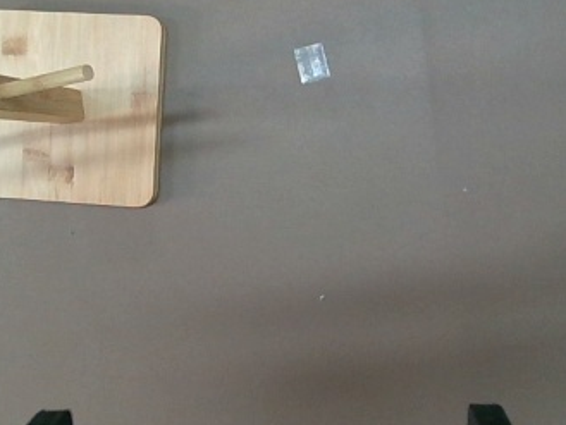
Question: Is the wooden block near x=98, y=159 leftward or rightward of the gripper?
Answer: Left, that's it.

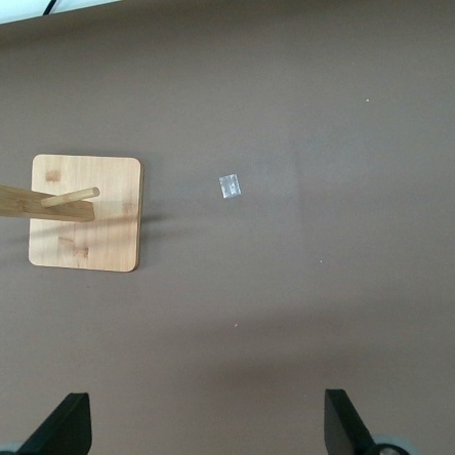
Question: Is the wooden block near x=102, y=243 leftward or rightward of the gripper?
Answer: Left, that's it.

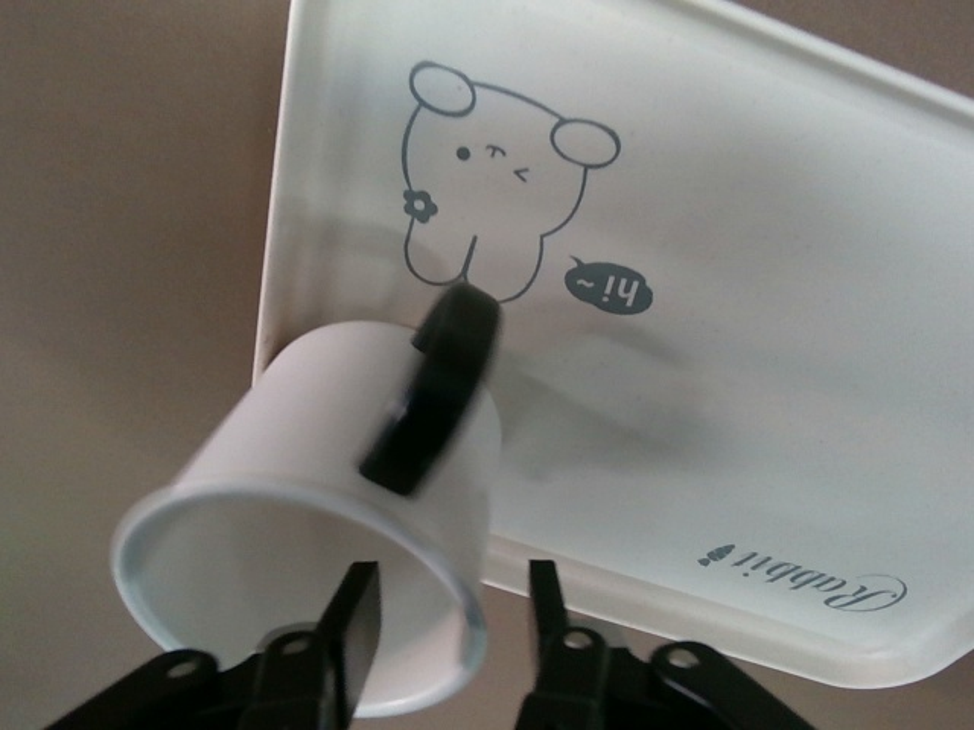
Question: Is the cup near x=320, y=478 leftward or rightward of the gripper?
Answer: Left, that's it.

